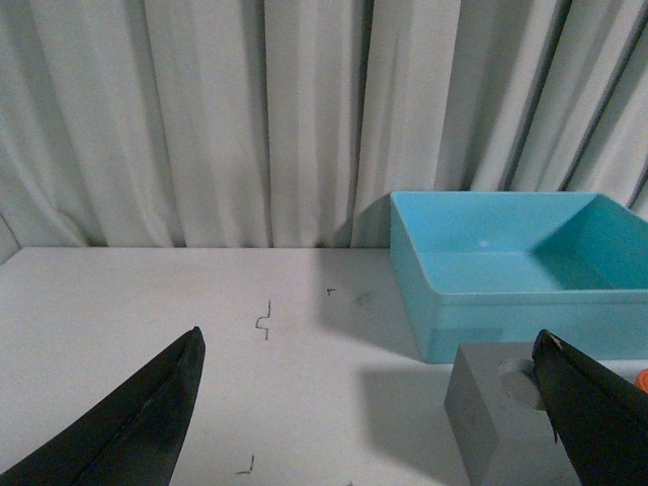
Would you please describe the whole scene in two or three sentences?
A pale tabletop with a few small dark marks stands in front of light grey curtains. An open blue bin sits on the right, with a grey block in front of it and a bit of something orange at the right edge. Dark gripper fingers reach in from the lower left and lower right.

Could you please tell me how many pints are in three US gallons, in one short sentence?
Three US gallons is 24 US pints.

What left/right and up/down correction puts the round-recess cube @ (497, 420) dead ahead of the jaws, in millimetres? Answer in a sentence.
The gripper is lined up with the round-recess cube @ (497, 420) once it moves 114 millimetres right and 176 millimetres down.

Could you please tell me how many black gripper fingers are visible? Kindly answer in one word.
Two

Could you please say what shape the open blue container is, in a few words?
Rectangular, with rounded corners

